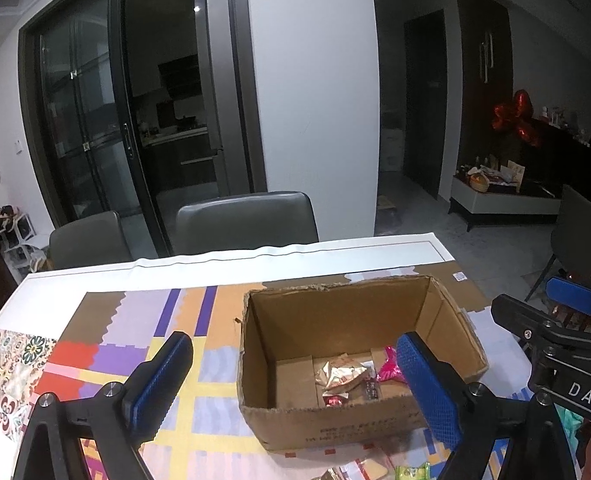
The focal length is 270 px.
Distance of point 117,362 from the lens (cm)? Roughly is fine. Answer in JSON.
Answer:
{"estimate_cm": 37}
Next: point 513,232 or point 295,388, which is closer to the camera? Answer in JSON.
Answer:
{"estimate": "point 295,388"}
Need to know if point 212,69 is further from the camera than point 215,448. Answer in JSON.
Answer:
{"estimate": true}
